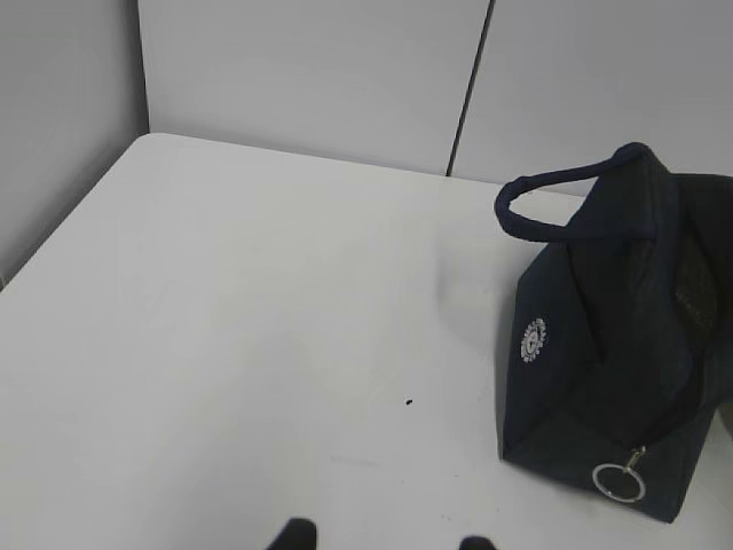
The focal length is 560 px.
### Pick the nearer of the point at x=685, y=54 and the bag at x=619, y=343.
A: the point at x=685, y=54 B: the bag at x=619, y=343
B: the bag at x=619, y=343

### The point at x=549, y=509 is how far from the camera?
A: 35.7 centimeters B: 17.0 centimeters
A: 35.7 centimeters

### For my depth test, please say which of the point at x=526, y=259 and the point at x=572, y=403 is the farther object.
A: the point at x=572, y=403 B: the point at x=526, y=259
B: the point at x=526, y=259

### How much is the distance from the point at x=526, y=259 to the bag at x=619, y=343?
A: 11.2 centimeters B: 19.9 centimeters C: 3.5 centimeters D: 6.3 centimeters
B: 19.9 centimeters

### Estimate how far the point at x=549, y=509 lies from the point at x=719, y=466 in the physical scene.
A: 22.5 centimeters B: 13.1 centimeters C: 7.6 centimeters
B: 13.1 centimeters

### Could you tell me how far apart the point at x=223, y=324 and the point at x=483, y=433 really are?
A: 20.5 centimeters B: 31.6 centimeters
A: 20.5 centimeters

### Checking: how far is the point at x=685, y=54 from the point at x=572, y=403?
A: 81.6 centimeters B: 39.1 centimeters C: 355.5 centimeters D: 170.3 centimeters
B: 39.1 centimeters

